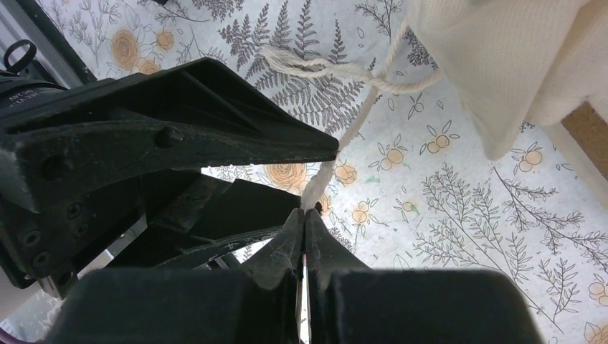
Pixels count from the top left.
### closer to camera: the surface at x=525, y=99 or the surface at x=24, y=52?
the surface at x=525, y=99

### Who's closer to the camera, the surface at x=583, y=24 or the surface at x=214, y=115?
the surface at x=583, y=24

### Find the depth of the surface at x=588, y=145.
~0.106 metres

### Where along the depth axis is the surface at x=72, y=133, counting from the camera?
~0.086 metres

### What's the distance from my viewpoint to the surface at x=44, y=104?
~0.097 metres

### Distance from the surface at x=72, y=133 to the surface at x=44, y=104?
~0.024 metres

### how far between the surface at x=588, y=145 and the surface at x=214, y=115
~0.143 metres

